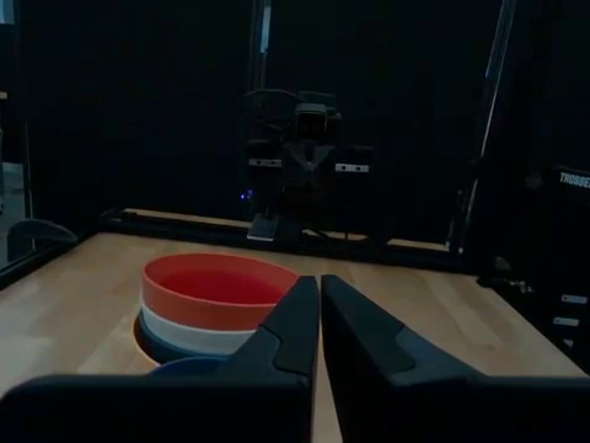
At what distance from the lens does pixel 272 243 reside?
758 millimetres

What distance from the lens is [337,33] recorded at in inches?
50.56

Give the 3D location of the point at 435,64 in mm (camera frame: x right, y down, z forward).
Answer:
(456, -509, 1310)

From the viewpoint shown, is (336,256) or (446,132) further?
(446,132)

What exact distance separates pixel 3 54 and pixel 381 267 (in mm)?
3725

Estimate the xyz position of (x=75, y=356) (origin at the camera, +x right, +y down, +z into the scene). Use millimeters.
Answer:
(-221, 136, 388)

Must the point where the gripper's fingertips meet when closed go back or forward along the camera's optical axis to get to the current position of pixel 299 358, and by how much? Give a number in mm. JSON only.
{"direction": "back", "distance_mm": 48}

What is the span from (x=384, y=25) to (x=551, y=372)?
1.142 m

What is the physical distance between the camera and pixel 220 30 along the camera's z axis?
3.973ft

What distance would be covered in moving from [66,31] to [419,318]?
1304 mm

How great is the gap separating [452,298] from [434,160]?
32.64 inches

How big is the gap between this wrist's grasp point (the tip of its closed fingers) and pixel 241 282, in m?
0.301

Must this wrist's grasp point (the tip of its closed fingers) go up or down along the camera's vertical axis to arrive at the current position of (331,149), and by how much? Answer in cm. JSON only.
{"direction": "up", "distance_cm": 12.0}

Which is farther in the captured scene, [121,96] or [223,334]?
[121,96]

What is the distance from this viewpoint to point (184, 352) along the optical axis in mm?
293

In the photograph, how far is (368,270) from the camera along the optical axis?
28.37 inches

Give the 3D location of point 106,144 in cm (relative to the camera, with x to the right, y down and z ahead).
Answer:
(-61.7, -25.0, 127.4)

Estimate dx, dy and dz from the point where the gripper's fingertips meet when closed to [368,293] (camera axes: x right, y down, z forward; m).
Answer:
(0.108, 0.092, 0.516)

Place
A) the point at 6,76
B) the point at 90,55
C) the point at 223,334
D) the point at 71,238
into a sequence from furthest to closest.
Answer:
1. the point at 6,76
2. the point at 90,55
3. the point at 71,238
4. the point at 223,334

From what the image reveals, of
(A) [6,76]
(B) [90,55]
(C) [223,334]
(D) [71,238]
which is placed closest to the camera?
(C) [223,334]

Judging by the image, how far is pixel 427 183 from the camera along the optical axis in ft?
4.546

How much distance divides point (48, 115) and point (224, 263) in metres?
1.179

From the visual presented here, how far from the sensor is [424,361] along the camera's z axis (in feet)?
0.202

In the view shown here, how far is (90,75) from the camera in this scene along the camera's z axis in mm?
1230

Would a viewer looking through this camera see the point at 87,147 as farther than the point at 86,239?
Yes

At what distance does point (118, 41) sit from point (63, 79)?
0.220 meters

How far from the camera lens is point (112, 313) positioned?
0.474 m
